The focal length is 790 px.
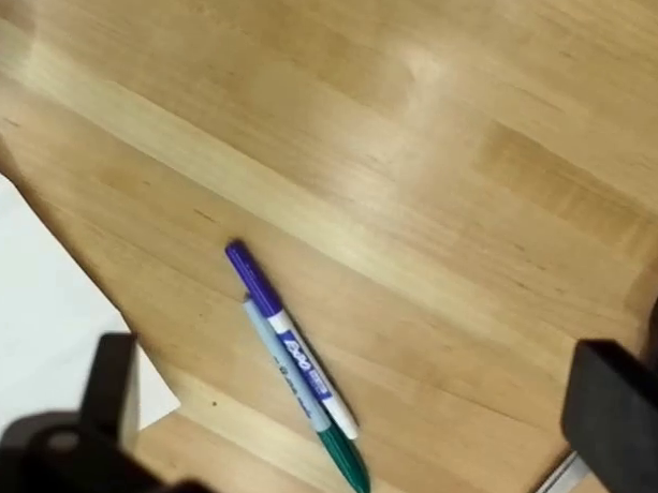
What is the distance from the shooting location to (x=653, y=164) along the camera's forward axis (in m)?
0.43

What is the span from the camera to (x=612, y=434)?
0.499 feet

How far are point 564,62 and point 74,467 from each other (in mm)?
368

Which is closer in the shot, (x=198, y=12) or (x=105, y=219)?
(x=198, y=12)

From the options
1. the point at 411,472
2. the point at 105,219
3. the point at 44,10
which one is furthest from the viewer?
the point at 411,472

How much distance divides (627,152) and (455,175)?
85 mm

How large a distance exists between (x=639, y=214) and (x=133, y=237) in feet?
0.88

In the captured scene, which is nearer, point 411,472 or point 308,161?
point 308,161

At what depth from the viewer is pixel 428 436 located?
472mm

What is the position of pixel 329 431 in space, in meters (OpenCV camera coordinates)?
(0.000, 0.108, 0.460)

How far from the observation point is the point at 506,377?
18.22 inches

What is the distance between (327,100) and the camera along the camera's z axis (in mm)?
418

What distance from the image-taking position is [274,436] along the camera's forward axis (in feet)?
1.55

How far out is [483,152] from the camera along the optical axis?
0.43 meters

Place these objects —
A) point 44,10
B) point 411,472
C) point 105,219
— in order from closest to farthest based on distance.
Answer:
point 44,10 < point 105,219 < point 411,472

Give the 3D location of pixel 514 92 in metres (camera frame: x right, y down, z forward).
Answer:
(0.092, -0.078, 0.420)

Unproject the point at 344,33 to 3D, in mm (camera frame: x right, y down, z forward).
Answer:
(6, -108, 410)

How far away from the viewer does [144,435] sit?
0.47 m

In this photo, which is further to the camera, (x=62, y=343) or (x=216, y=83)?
(x=62, y=343)

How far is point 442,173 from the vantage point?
0.43 meters

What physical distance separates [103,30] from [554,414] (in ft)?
1.08

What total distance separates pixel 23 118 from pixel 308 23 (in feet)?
0.53

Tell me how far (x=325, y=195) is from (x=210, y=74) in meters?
0.09
